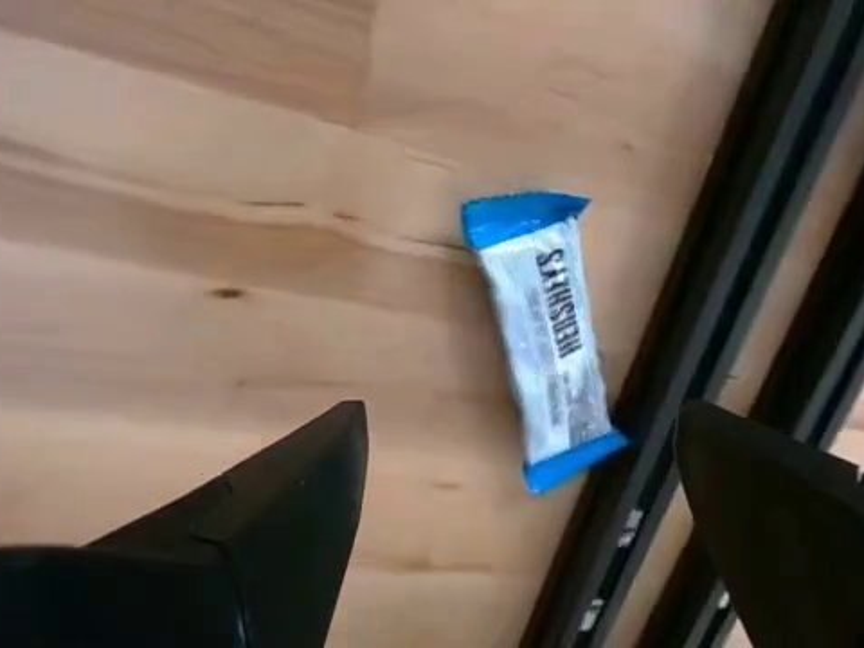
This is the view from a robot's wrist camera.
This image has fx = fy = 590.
**Question:** State the distance between the gripper fingertips and the black frame rail located at column 699, row 308. Answer in inches.
**Answer:** The distance from the fingertips to the black frame rail located at column 699, row 308 is 3.6 inches.

